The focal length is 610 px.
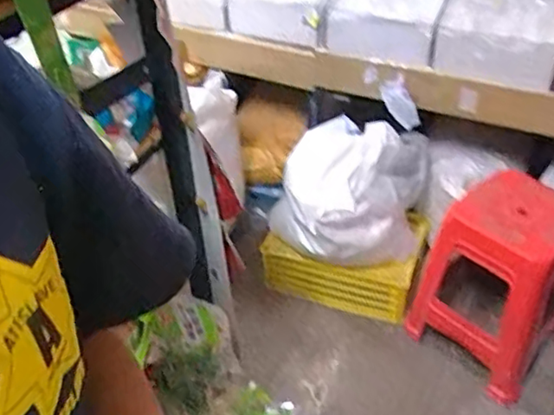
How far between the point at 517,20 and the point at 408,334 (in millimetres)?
809

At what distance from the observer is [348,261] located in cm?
159.7

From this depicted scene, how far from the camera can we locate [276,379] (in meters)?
1.558

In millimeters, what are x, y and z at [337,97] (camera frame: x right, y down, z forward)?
(165, -302, 1662)

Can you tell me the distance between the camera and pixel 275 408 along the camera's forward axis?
1.263m

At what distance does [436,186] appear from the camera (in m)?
1.651

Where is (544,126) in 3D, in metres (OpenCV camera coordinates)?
(0.624, -0.189, 1.412)

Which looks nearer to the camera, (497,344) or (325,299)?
(497,344)

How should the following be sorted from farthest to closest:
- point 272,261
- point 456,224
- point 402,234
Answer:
1. point 272,261
2. point 402,234
3. point 456,224

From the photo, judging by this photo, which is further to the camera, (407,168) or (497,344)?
(407,168)

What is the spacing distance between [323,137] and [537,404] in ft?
2.872

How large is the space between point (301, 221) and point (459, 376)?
0.553 metres

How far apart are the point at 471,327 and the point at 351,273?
1.075 ft

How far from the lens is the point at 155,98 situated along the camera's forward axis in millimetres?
886

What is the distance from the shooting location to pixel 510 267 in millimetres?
1335

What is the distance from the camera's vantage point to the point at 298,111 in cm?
176.8

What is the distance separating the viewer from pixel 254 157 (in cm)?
191.0

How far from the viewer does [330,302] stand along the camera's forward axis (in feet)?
5.517

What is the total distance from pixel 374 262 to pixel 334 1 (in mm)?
679

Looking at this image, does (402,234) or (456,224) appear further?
(402,234)

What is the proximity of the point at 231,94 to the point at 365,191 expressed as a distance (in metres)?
0.444

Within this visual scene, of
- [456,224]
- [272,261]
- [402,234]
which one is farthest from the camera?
[272,261]

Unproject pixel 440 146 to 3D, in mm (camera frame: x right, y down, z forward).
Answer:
(432, -161, 1606)
